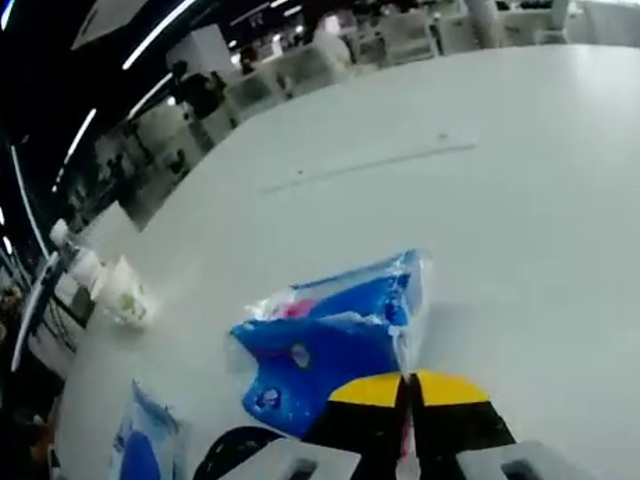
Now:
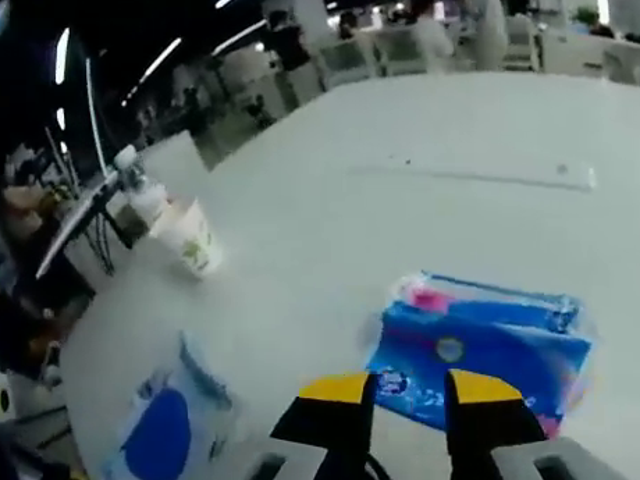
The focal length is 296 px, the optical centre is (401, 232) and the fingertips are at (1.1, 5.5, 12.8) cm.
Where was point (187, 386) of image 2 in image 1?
[146, 423]
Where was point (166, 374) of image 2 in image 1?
[130, 421]
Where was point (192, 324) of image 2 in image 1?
[142, 371]
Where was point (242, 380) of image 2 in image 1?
[186, 401]
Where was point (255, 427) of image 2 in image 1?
[203, 442]
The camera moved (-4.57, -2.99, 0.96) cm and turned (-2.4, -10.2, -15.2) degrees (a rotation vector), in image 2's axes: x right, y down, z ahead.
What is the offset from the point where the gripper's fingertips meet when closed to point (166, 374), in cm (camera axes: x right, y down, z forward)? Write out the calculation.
In image 1: (130, 421)
Lens distortion: significant, but it mostly cancels in the depth
With the camera's turn undone = (130, 421) rotated by (2.4, 10.2, 15.2) degrees = (187, 321)
Shift in y = 321 - 374 = -53 px
Pixels from centre = 321 - 232 = 89 px
Depth = (focal length × move down - pixels from centre × move ahead) / shift = (296 × (-2.99) - 89 × 0.96) / (-53) = (-885.04 - 85.44) / (-53) = -970.48 / (-53) = 18.3 cm
Right of the camera ≈ -21.7 cm
Down from the camera ≈ 13.2 cm
Offset = (right, down, depth) - fingertips = (-21.7, 13.2, 18.3) - (1.1, 5.5, 12.8) = (-22.8, 7.7, 5.5) cm
Would closing now pinch that exact spot? no
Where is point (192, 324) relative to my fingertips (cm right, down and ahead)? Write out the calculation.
In image 1: (142, 371)
Lens distortion: significant, but it mostly cancels in the depth
With the camera's turn undone = (142, 371) rotated by (2.4, 10.2, 15.2) degrees = (205, 284)
Shift in y = 284 - 324 = -40 px
Pixels from centre = 284 - 232 = 52 px
Depth = (focal length × move down - pixels from centre × move ahead) / shift = (296 × (-2.99) - 52 × 0.96) / (-40) = (-885.04 - 49.92) / (-40) = -934.96 / (-40) = 23.4 cm
Right of the camera ≈ -21.2 cm
Down from the camera ≈ 9.4 cm
Offset = (right, down, depth) - fingertips = (-21.2, 9.4, 23.4) - (1.1, 5.5, 12.8) = (-22.3, 3.9, 10.6) cm
Would closing now pinch that exact spot? no
